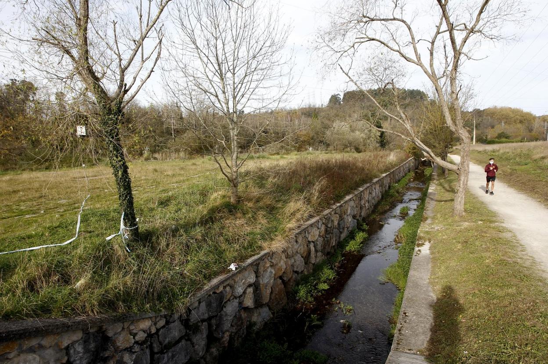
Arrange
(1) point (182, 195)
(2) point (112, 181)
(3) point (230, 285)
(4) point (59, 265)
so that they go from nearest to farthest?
(4) point (59, 265), (3) point (230, 285), (1) point (182, 195), (2) point (112, 181)

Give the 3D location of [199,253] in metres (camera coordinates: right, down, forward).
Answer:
(-1.22, 1.18, 4.77)

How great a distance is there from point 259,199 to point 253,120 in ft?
6.63

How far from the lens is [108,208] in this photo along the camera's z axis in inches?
254

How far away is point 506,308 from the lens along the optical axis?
389cm

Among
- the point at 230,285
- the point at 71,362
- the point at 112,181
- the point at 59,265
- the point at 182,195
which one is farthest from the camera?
the point at 112,181

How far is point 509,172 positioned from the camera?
53.4 ft

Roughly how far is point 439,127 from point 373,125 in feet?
36.6

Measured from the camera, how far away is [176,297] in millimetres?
3879

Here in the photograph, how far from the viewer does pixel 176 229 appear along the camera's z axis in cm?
531

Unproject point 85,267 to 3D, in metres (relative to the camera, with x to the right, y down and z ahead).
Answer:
(-2.42, 1.10, 3.72)

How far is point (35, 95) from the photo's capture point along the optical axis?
3.83 metres

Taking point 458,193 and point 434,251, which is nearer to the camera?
point 434,251

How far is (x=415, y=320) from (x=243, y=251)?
2934 mm

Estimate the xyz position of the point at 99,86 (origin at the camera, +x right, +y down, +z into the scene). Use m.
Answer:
(-2.35, -1.29, 3.92)

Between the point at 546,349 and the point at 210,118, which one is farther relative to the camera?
the point at 210,118

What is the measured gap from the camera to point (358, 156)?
67.4ft

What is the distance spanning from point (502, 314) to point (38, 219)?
8062 mm

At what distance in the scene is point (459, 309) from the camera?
418 centimetres

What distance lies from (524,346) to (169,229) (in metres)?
5.10

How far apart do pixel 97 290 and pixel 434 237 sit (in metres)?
7.42

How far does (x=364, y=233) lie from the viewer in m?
10.3
